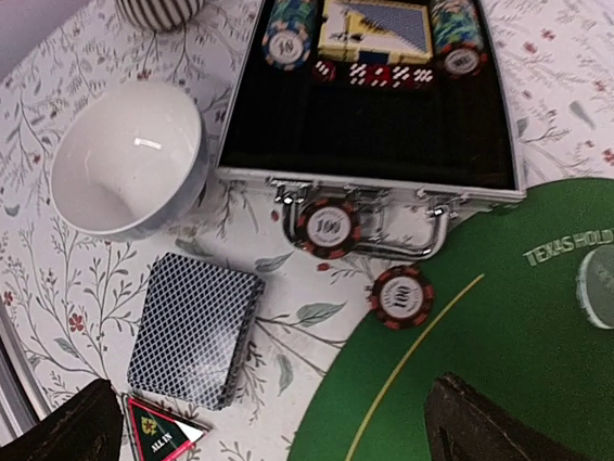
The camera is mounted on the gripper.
### quick one: does the case at x=304, y=138 move right or left to get to the white bowl at x=130, y=165?
Left.

### To avoid the case at x=304, y=138, does the gripper need to move down or up in the image?
Down.

### Hey, if I nudge the gripper 10 centimeters forward, are the fingertips going to end up past the white bowl at x=130, y=165? Write 1 for yes and 0 for no.
0

### Is it true that advancing the gripper 50 centimeters would make its fingertips overshoot the case at x=304, y=138? Write 1 for yes and 0 for no.
1

